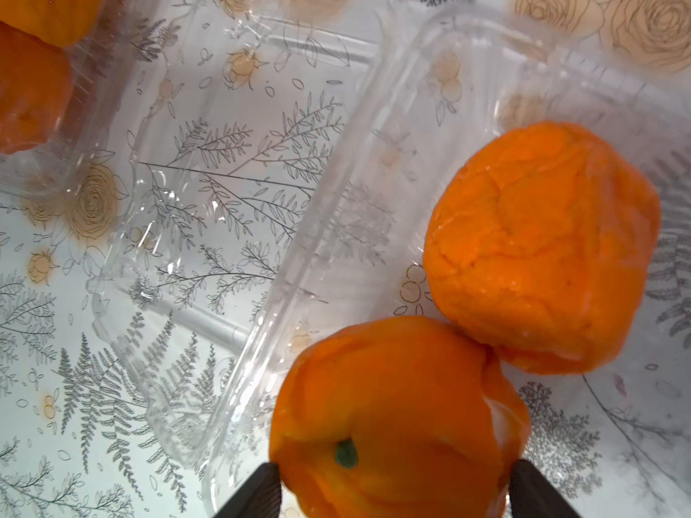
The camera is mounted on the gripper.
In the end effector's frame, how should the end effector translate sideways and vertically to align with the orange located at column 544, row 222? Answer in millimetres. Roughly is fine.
Right by 39 mm, up by 63 mm.
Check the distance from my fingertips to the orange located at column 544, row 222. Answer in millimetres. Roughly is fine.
78 mm.
